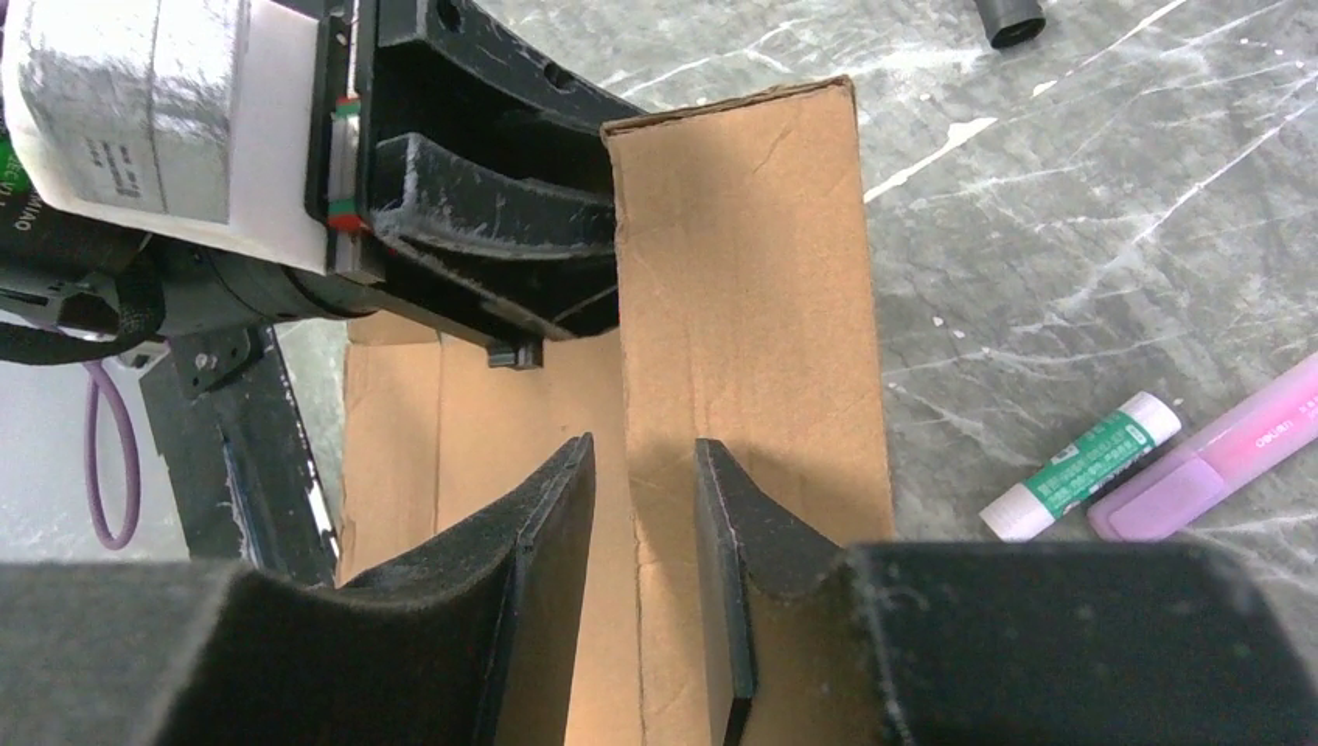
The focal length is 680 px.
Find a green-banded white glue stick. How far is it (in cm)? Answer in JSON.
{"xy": [1082, 470], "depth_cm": 26.2}
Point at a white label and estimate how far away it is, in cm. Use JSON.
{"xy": [280, 139], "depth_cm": 13.1}
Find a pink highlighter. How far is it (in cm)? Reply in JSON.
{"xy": [1220, 453], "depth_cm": 25.3}
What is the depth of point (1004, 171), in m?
0.307
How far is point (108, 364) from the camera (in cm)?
51.7
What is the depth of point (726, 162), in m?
0.159
